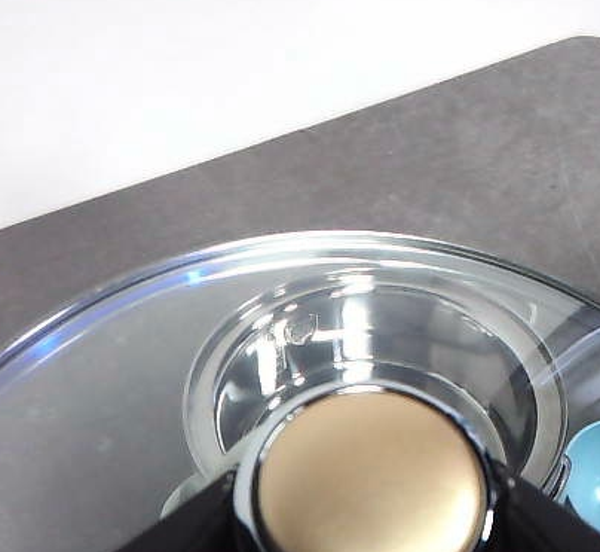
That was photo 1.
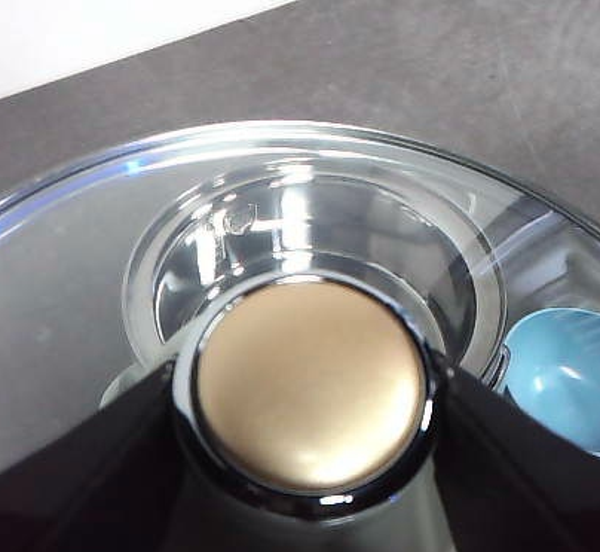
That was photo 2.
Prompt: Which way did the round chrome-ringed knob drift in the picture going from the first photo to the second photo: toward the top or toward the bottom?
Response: toward the top

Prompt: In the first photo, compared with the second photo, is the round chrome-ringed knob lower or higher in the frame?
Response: lower

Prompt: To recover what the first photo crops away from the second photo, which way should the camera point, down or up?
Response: down

